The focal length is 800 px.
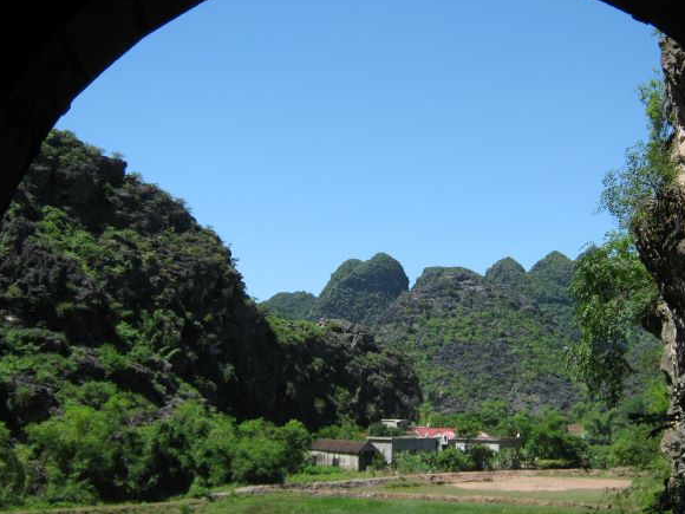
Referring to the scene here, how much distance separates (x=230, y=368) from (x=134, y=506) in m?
29.5

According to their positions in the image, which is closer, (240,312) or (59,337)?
(59,337)

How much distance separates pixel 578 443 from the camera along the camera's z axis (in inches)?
2685

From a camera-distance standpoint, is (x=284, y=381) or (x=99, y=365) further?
(x=284, y=381)

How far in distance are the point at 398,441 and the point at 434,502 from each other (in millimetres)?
27353

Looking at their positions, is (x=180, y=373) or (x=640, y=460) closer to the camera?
(x=640, y=460)

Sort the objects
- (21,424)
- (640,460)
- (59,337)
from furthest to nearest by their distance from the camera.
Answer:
(59,337)
(21,424)
(640,460)

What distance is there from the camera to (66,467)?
1736 inches

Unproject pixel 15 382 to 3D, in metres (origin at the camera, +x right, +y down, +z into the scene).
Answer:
(-19.45, 7.45, 48.74)

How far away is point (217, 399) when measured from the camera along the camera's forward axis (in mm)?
67196

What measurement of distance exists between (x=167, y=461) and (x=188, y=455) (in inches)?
81.8

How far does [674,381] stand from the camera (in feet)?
52.8

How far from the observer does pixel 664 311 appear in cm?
1846

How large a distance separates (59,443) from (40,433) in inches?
56.7

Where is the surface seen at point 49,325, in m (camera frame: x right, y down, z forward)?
(-20.37, 4.74, 56.61)

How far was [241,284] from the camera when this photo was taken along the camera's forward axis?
76.4 meters

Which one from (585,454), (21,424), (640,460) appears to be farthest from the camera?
(585,454)

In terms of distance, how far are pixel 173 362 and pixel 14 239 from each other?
15219mm

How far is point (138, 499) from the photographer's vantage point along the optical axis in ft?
146

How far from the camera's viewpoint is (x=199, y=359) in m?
67.5

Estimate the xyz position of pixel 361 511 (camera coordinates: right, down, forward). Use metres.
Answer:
(0.96, 12.36, 39.42)

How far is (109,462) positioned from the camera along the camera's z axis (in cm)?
4420

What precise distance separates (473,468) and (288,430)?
622 inches
